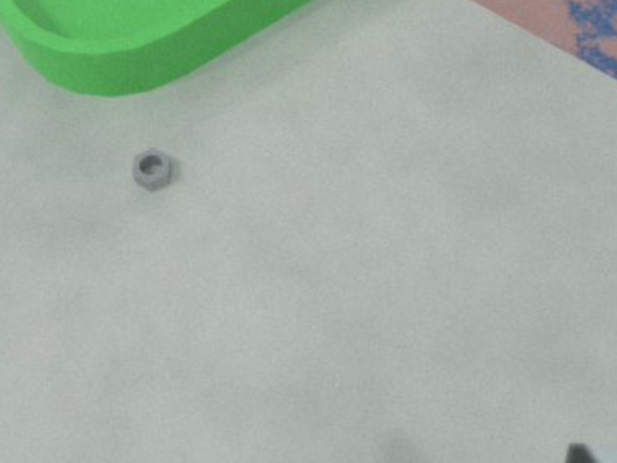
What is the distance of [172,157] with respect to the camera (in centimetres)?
27.8

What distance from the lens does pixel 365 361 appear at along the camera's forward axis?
0.245 meters

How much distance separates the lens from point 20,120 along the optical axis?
28.6 cm

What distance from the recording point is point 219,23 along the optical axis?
0.285m

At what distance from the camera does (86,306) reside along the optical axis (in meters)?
0.252

